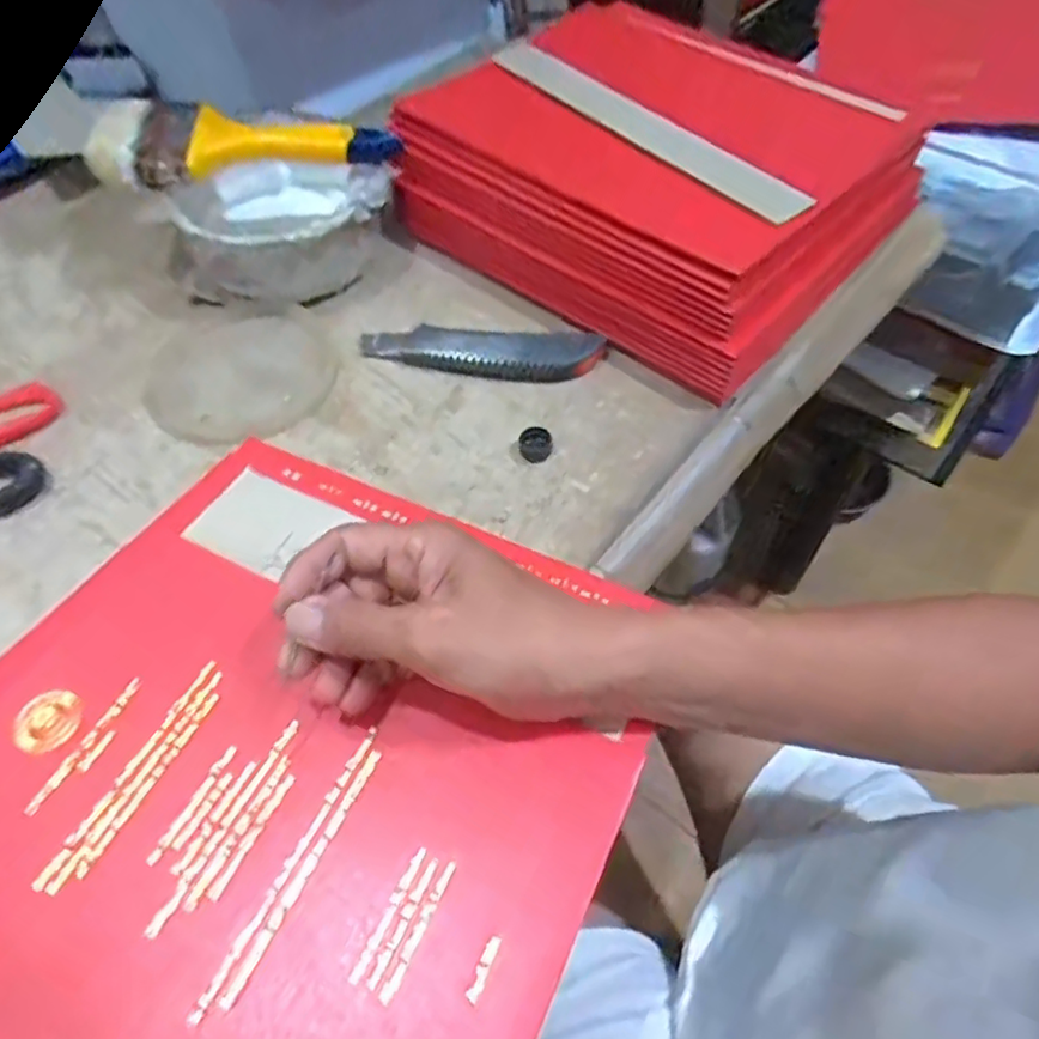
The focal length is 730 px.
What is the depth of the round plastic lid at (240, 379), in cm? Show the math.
Edges: (143, 399), (338, 362)
Physical span across the line of sight ≈ 13.4 cm
Span in the image = sqrt((338 - 143)^2 + (399 - 362)^2) = 198 px
Depth = focal length * physical span / span in the image = 730 * 13.4 / 198 = 49.4 cm
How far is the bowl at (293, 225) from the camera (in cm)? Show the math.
Edges: (165, 197), (391, 197)
Physical span across the line of sight ≈ 16.4 cm
Span in the image = 391 - 165 = 226 px
Depth = focal length * physical span / span in the image = 730 * 16.4 / 226 = 53.0 cm
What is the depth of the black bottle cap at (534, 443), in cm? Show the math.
Edges: (534, 426), (534, 464)
Physical span across the line of sight ≈ 2.3 cm
Span in the image = 464 - 426 = 38 px
Depth = focal length * physical span / span in the image = 730 * 2.3 / 38 = 44.2 cm
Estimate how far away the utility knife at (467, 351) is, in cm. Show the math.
Edges: (359, 347), (599, 360)
Physical span across the line of sight ≈ 16.0 cm
Span in the image = sqrt((599 - 359)^2 + (360 - 347)^2) = 240 px
Depth = focal length * physical span / span in the image = 730 * 16.0 / 240 = 48.7 cm
